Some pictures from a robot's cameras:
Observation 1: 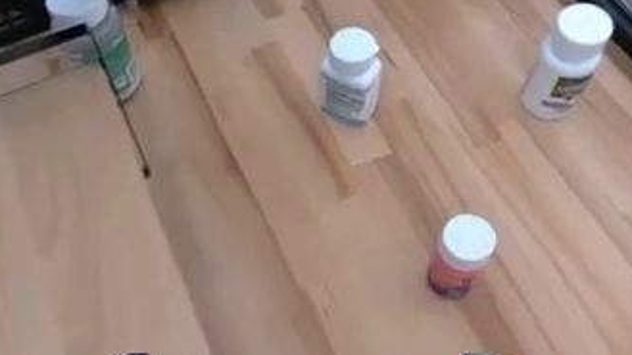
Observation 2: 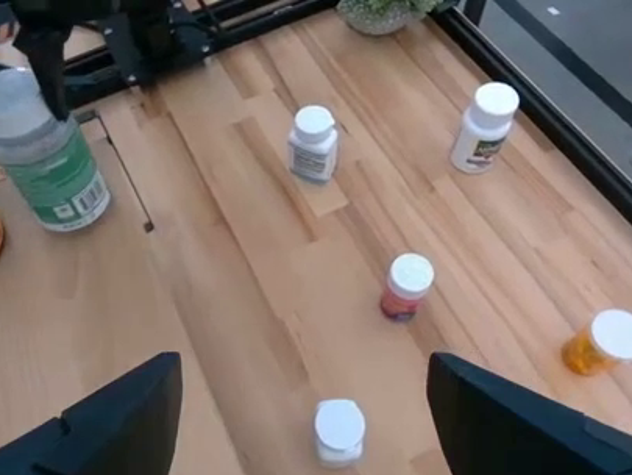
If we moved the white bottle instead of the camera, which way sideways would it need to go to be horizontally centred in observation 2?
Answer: Left.
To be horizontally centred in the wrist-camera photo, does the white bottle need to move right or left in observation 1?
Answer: Left.
